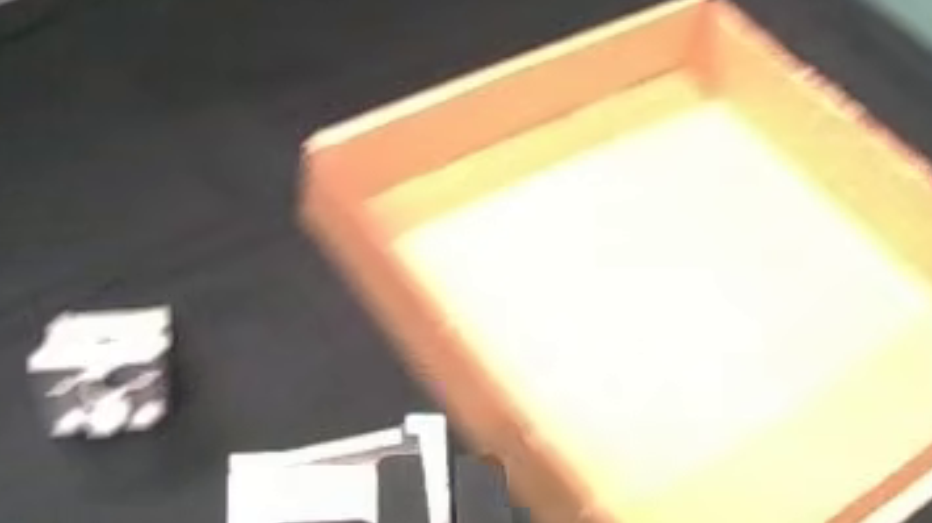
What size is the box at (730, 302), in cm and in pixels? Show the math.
Physical size ≈ 20.2 cm
Edges: (535, 53), (903, 522)
Size in pixels = √((903 − 535)² + (522 − 53)²) = 596 px
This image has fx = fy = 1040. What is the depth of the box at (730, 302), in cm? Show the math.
Distance = focal length × physical size ÷ size in pixels = 1040 × 20.2 ÷ 596 = 35.2 cm
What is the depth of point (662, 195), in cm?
41.3
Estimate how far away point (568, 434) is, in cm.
33.4
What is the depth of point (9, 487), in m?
0.303
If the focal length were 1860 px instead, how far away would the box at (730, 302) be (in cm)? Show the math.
Distance = focal length × physical size ÷ size in pixels = 1860 × 20.2 ÷ 596 = 63.0 cm
